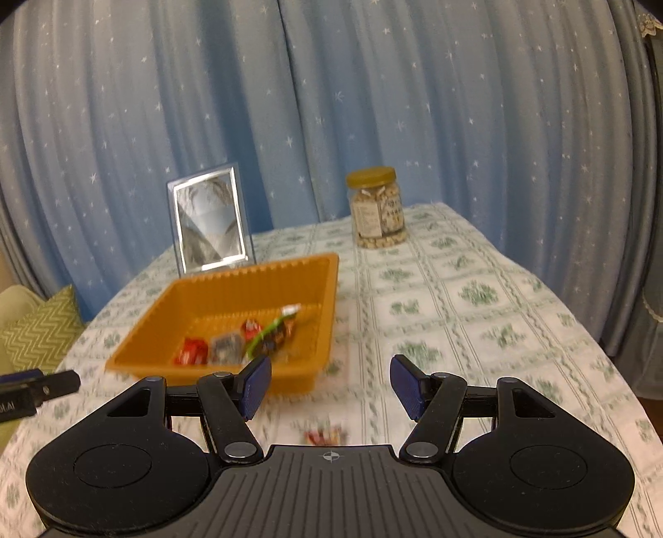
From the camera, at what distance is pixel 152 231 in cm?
88.0

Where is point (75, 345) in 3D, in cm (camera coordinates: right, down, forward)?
(-52.1, 12.1, 46.5)

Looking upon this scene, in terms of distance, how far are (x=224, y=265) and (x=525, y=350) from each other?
0.533 metres

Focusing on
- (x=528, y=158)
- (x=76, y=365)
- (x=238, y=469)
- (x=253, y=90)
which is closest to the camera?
(x=238, y=469)

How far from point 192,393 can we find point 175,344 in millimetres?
380

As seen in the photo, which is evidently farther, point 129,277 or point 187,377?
point 129,277

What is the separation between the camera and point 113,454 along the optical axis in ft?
0.151

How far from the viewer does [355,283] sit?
0.475 meters

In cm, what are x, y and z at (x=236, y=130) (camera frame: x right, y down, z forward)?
(-26.3, -43.7, 76.5)

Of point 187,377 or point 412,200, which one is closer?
point 187,377

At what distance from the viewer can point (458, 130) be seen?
747mm

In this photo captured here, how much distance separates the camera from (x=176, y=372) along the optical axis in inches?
10.58

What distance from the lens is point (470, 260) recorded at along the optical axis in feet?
1.477

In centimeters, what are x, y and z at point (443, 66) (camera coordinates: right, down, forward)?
(30.9, -60.5, 65.1)

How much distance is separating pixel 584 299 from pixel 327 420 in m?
1.260

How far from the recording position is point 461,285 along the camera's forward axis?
401mm

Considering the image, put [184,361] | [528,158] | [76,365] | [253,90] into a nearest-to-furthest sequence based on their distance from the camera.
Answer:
1. [184,361]
2. [76,365]
3. [253,90]
4. [528,158]

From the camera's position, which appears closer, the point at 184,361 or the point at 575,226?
the point at 184,361

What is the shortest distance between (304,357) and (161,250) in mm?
799

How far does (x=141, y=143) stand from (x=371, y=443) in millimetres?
962

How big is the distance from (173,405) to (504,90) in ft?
3.237

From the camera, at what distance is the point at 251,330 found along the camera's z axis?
388mm

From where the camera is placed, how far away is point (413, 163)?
74.8 centimetres
